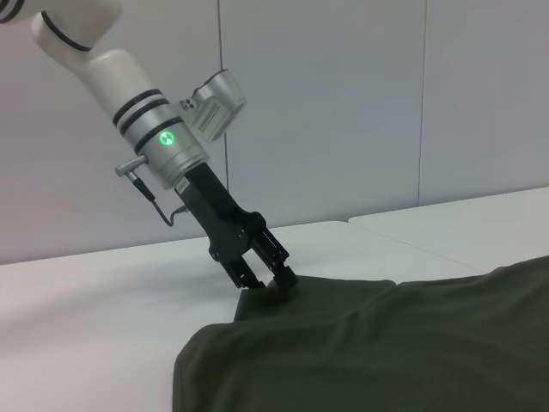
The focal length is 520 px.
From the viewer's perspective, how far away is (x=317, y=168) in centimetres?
91.8

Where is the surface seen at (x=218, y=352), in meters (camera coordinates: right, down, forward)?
(-0.046, 0.120, 0.429)

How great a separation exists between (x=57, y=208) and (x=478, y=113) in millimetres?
795

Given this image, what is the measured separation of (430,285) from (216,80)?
327 millimetres

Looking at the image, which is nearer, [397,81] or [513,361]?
[513,361]

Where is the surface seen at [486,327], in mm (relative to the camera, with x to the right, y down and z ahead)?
(193, 110, 475)

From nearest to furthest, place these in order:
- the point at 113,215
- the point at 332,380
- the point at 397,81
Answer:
the point at 332,380
the point at 113,215
the point at 397,81

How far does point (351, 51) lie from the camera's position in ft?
2.954

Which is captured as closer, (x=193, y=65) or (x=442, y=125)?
(x=193, y=65)

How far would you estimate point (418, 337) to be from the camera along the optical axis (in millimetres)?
454

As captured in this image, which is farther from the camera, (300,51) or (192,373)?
(300,51)

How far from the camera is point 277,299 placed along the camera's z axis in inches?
21.96

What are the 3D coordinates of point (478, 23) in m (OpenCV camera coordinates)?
(0.388, -0.346, 0.994)

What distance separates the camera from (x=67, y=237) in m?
0.773

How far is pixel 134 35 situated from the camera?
75.7 cm

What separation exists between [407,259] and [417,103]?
39.6cm

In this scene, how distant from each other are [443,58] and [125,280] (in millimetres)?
704

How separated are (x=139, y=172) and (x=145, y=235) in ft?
0.325

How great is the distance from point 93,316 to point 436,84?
744 mm

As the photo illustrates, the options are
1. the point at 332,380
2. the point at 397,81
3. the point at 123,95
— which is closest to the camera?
the point at 332,380

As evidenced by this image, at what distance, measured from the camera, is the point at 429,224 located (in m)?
0.884

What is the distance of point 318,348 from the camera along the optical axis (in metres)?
0.437

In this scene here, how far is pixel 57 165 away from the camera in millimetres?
750
